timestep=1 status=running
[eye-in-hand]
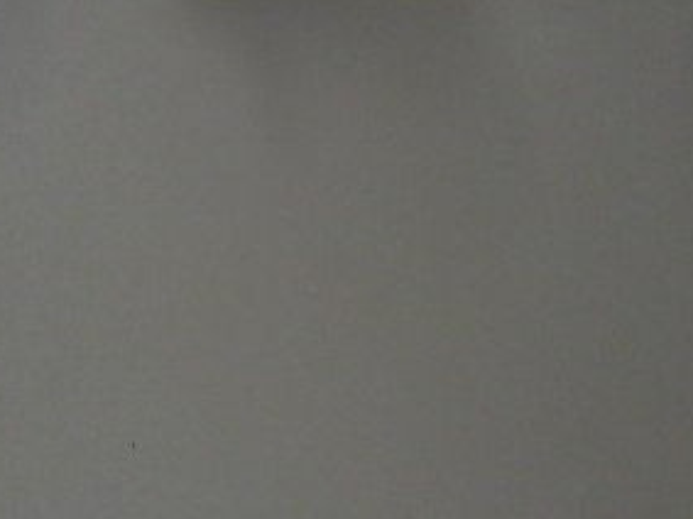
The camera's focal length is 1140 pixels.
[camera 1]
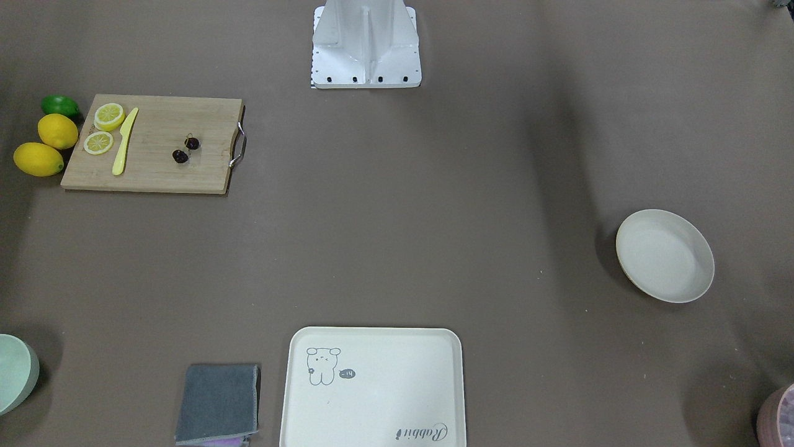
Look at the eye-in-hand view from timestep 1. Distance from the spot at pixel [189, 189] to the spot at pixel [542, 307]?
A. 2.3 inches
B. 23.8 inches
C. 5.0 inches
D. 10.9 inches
C
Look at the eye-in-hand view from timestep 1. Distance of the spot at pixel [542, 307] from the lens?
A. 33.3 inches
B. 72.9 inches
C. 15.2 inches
C
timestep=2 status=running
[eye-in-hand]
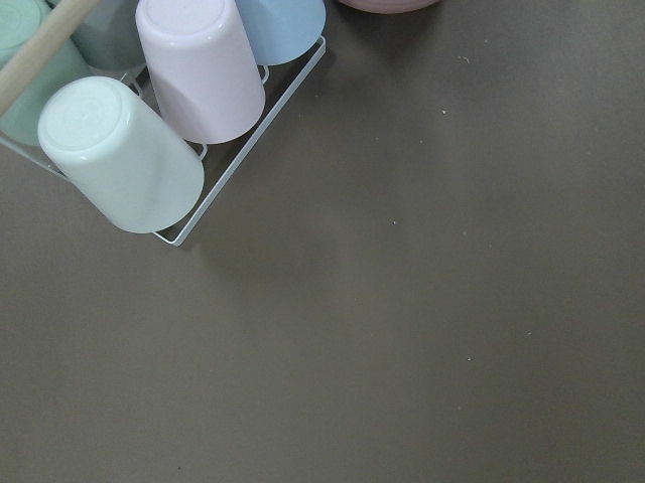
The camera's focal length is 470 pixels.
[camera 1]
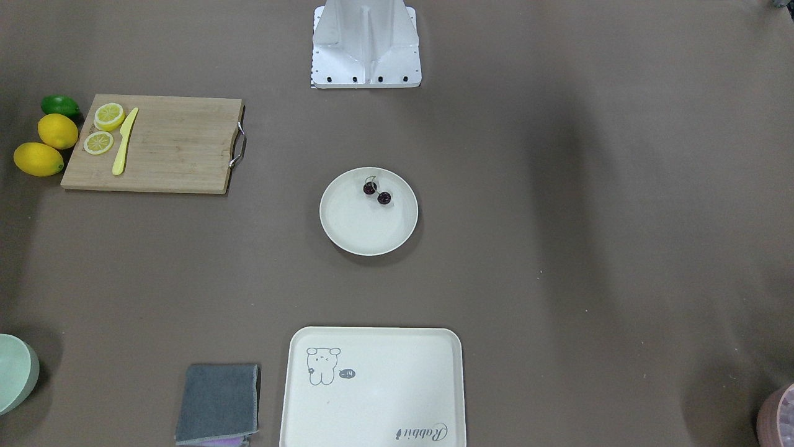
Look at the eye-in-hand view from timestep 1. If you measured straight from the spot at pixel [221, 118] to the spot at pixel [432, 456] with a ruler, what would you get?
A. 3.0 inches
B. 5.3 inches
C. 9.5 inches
B
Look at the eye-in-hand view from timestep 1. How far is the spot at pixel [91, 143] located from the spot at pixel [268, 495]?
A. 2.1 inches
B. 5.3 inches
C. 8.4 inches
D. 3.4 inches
B
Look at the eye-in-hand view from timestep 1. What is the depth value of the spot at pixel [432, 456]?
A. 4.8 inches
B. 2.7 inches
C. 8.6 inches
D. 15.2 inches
D
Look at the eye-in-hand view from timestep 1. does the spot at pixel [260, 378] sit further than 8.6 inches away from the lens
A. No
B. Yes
B
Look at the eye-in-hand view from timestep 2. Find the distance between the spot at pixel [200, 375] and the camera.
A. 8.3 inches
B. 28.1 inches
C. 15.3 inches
C
